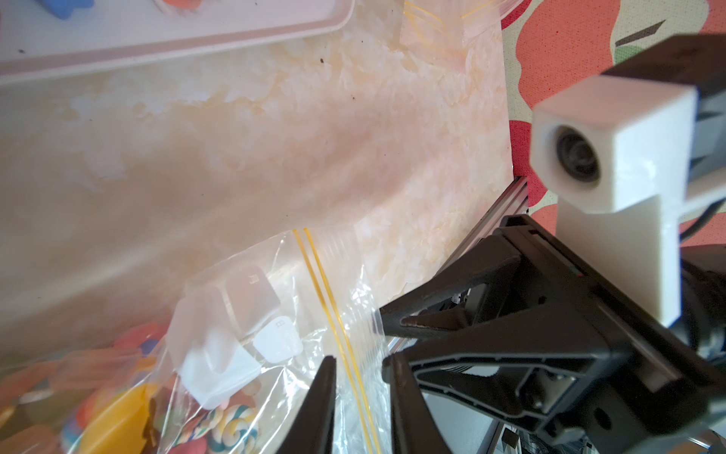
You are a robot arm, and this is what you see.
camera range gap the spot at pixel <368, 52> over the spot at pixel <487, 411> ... 11.4 centimetres
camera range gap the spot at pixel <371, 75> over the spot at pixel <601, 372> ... 14.0 centimetres
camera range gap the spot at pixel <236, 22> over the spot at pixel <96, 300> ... 2.6 centimetres
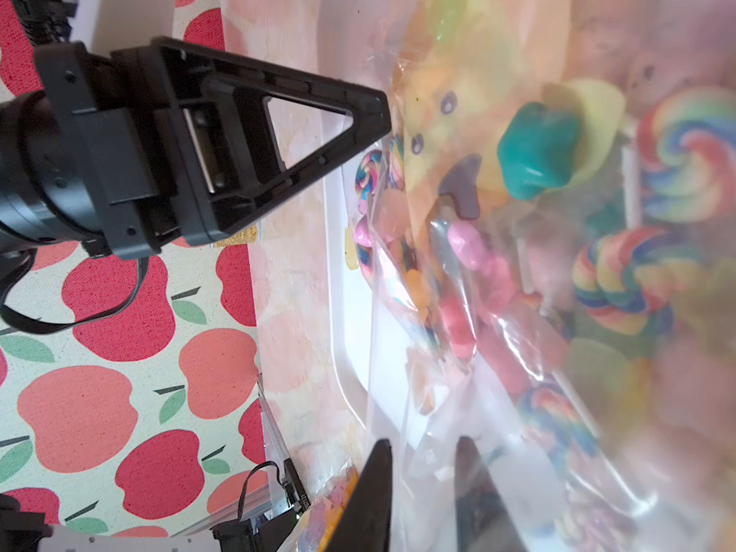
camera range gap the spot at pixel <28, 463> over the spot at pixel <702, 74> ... 59.8 centimetres
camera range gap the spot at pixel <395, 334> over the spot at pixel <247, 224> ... 7.8 centimetres
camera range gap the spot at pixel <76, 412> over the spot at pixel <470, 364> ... 53.3 centimetres
